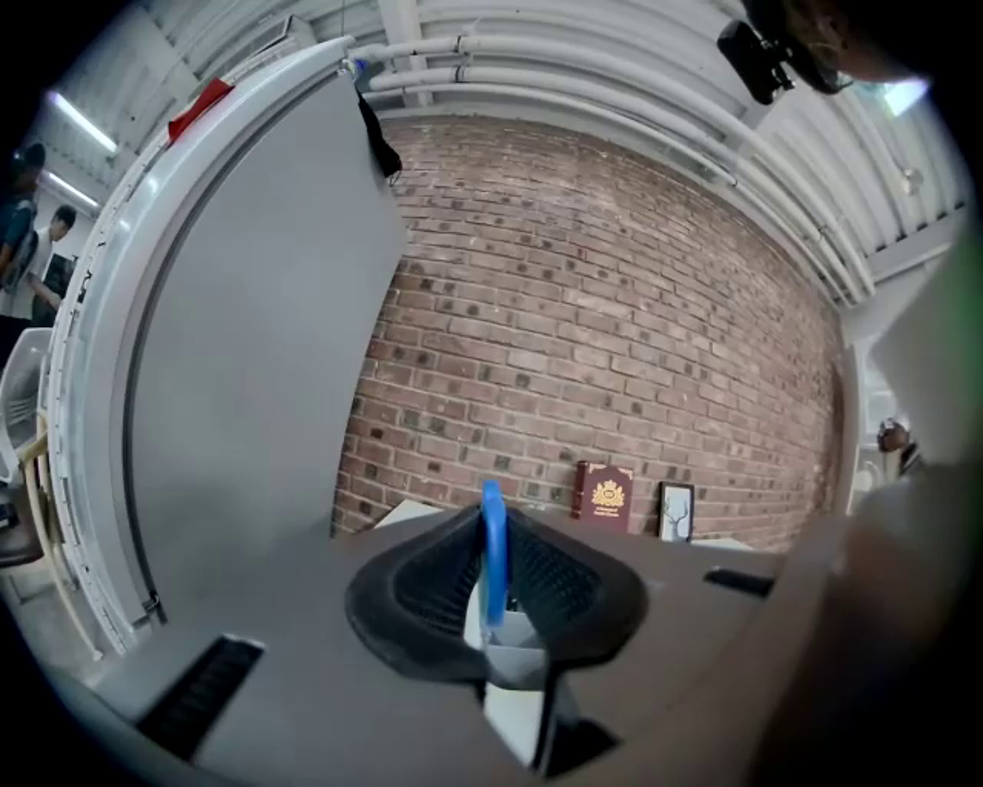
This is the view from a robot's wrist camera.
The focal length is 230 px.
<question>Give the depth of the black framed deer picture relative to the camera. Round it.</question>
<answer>59 centimeters</answer>
